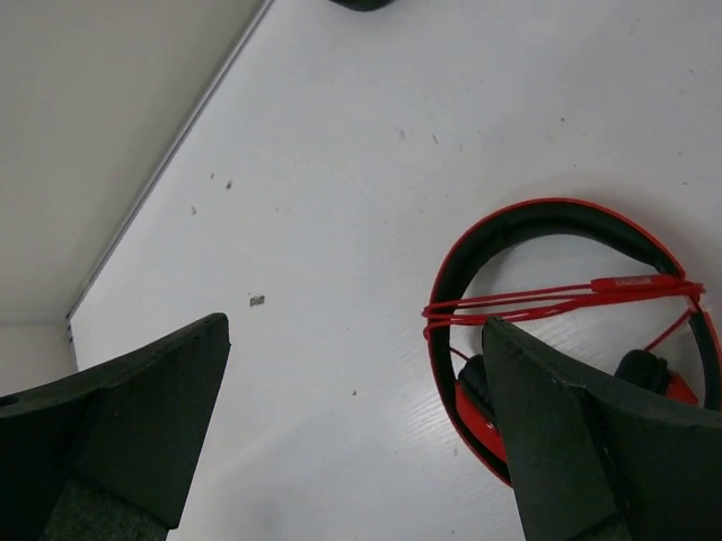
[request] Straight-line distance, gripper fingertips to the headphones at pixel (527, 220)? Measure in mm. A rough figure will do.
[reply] 199
